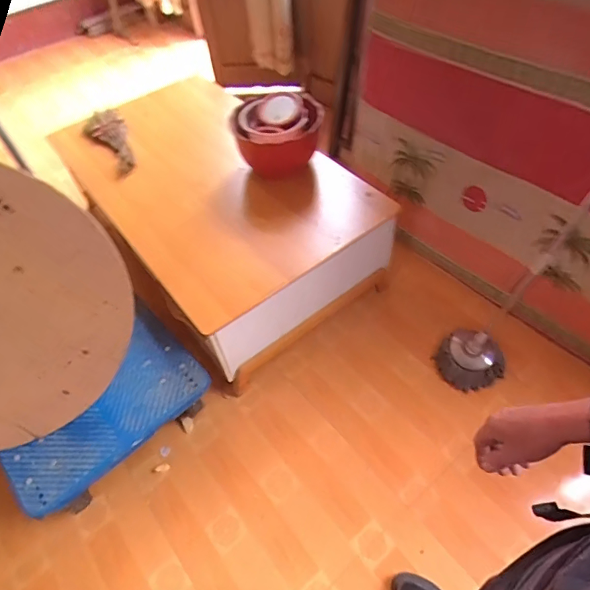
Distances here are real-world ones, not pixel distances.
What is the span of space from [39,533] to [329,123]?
6.274ft

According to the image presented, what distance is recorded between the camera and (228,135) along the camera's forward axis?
168.3 cm

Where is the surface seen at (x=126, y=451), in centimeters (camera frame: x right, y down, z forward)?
(-45.0, 41.9, 118.3)

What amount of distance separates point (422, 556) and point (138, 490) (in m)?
0.842

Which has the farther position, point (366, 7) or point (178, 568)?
point (366, 7)

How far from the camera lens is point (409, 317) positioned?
165.4 centimetres

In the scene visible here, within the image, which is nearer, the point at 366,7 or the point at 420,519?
the point at 420,519

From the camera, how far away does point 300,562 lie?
4.035 feet

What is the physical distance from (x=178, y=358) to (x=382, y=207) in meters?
0.824

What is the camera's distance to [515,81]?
131.1 cm

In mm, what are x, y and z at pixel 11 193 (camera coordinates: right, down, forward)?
(-649, -232, 1014)

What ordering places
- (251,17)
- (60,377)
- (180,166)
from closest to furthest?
1. (60,377)
2. (180,166)
3. (251,17)

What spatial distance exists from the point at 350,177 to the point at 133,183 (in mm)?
800

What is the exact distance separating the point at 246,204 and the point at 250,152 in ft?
0.592

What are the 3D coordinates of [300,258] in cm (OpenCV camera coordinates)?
(1.8, -11.6, 140.6)

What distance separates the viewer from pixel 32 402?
1168 millimetres

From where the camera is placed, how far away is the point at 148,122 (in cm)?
186.1

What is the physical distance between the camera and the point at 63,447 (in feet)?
3.903

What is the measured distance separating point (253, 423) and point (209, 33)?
2029 millimetres

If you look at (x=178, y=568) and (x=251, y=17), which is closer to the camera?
(x=178, y=568)

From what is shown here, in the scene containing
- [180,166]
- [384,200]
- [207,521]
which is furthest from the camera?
[180,166]

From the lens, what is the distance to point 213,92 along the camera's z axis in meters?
2.035

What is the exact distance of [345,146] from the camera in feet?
7.141
